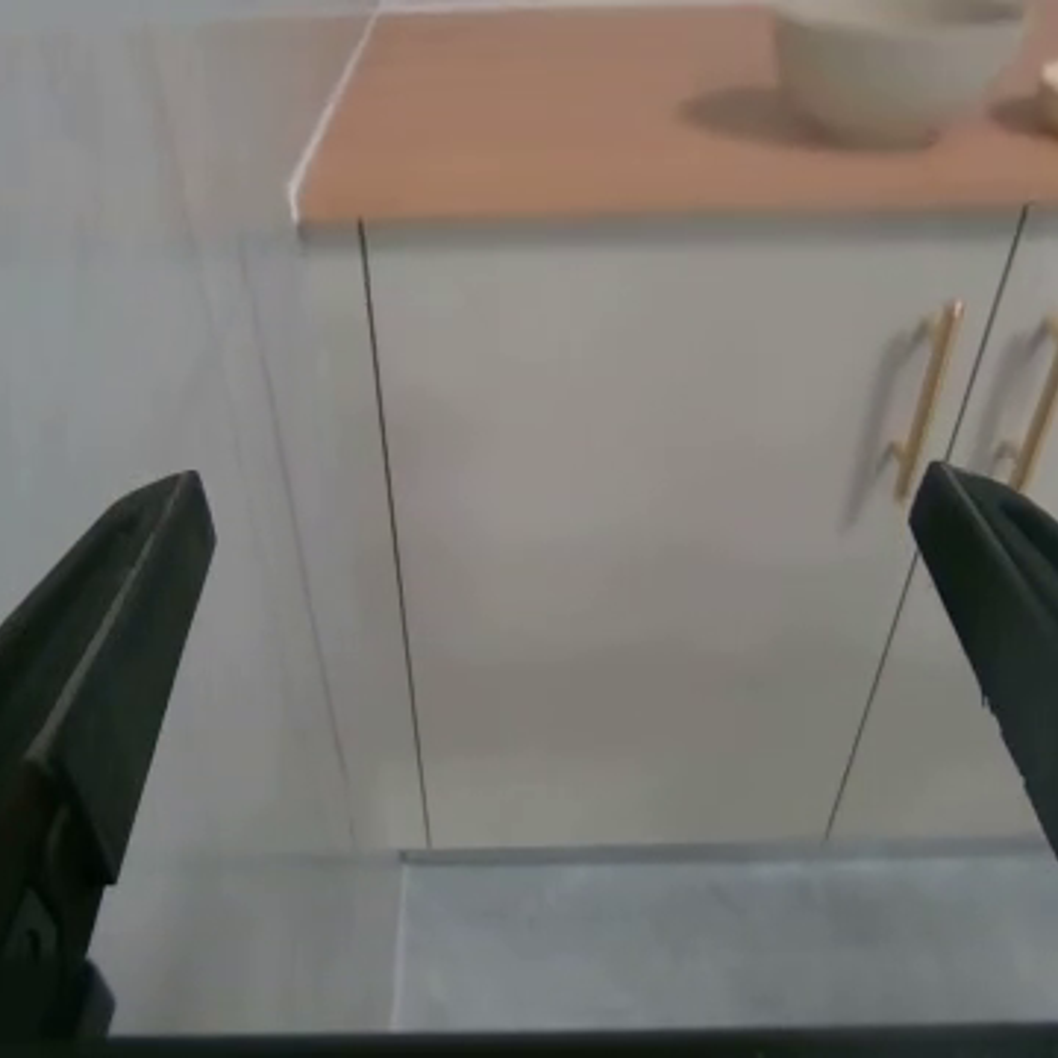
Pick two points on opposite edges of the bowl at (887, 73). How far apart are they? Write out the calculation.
True span: about 11.8 cm
Edge pixels: (780, 73), (1000, 73)
Span in pixels = 1000 - 780 = 220 px
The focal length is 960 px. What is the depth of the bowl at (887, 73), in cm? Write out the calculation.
Distance from the camera = focal length * true span / span in pixels = 960 * 11.8 / 220 = 51.5 cm
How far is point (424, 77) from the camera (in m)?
0.697
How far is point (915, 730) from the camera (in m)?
0.807
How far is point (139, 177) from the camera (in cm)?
26.6
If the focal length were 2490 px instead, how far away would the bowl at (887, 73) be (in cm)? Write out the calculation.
Distance from the camera = focal length * true span / span in pixels = 2490 * 11.8 / 220 = 133.6 cm
